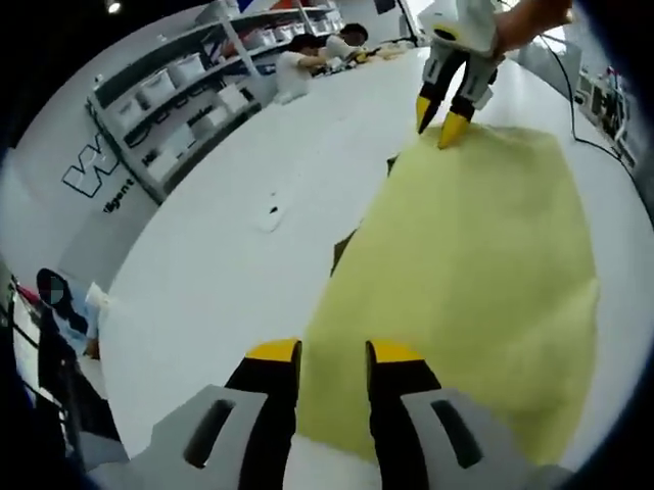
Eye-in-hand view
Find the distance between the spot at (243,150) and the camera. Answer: In this image, the depth of the spot at (243,150) is roughly 47.7 cm.
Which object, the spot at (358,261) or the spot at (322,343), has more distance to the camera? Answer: Between the spot at (358,261) and the spot at (322,343), the greater distance from the camera belongs to the spot at (358,261).
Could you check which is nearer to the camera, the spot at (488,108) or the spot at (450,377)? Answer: Of the spot at (488,108) and the spot at (450,377), the one in front from the camera's view is the spot at (450,377).
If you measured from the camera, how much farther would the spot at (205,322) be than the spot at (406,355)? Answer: Depth-wise, the spot at (205,322) exceeds the spot at (406,355) by 10.2 cm.
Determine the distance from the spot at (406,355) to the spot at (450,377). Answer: The Euclidean distance from the spot at (406,355) to the spot at (450,377) measures 3.9 cm.
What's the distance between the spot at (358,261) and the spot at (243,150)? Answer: Going straight from the spot at (358,261) to the spot at (243,150) covers 46.7 cm.
